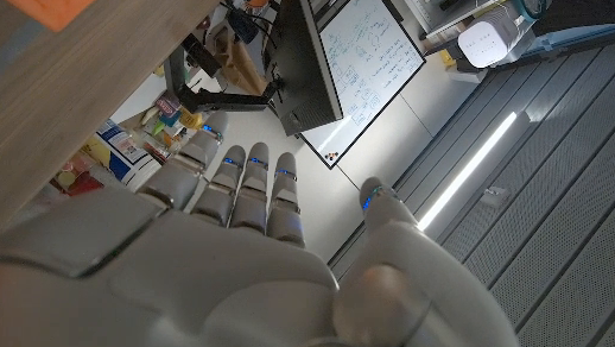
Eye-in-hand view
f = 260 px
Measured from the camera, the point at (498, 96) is 236.6 cm away.
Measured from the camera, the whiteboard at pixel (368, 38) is 207.0 cm away.
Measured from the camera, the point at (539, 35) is 212.1 cm away.
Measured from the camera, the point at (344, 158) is 244.5 cm away.
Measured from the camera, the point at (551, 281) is 120.8 cm away.
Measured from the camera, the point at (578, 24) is 189.3 cm away.
